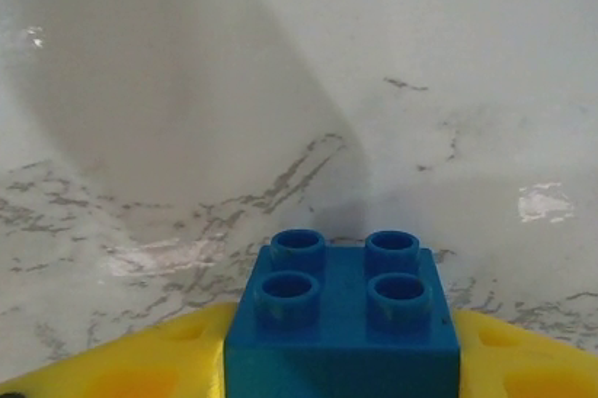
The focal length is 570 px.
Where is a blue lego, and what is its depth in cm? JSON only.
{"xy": [344, 344], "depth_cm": 7.4}
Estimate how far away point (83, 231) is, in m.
0.113
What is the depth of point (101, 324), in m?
0.118
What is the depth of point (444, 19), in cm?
10.0
